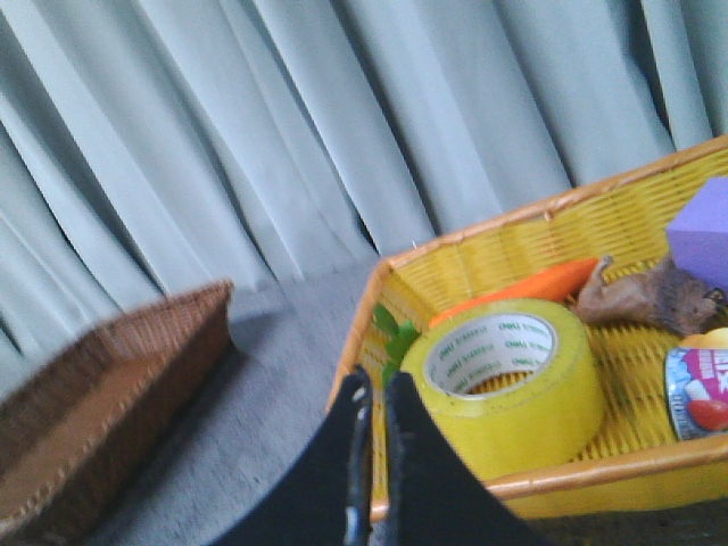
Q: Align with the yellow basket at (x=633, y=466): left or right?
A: right
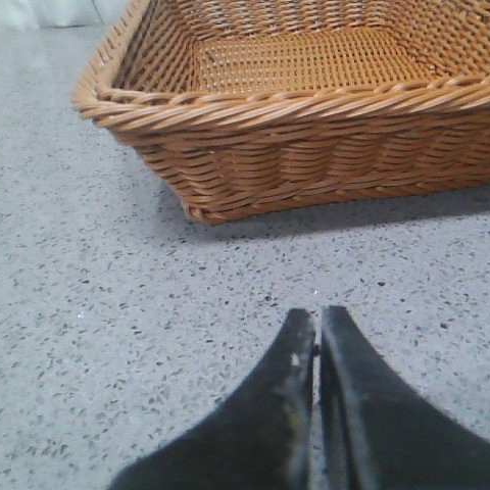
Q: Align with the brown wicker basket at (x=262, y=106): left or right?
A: left
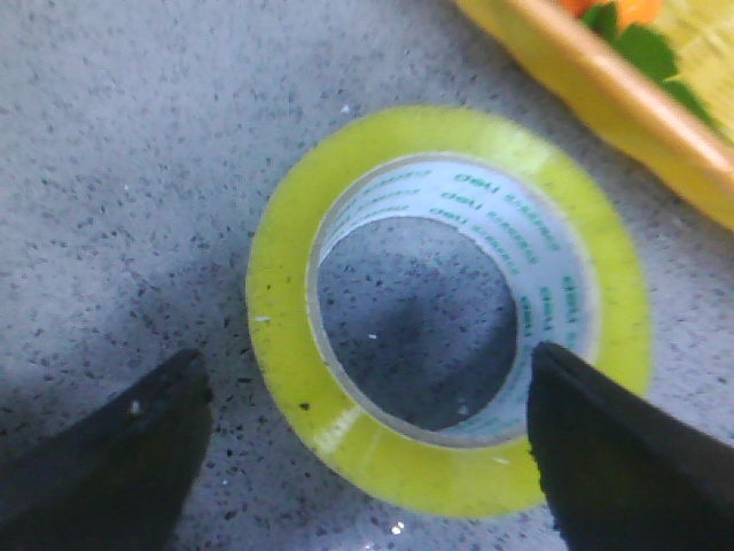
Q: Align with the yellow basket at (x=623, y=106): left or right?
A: right
